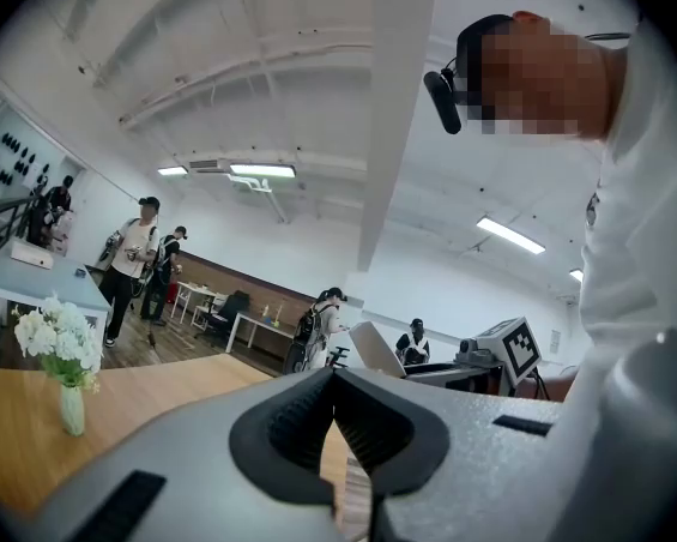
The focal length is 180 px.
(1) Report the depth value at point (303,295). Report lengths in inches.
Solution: Roughly 136.8 in from the viewpoint.
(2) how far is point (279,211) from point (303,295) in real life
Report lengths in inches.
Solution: Roughly 68.7 in.
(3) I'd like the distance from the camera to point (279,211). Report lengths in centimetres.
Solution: 343.8 cm.
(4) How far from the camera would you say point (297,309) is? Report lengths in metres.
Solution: I'd say 3.408 m.
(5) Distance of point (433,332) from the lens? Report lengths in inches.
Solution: Close to 124.1 in.
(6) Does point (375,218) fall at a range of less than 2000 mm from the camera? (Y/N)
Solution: Y
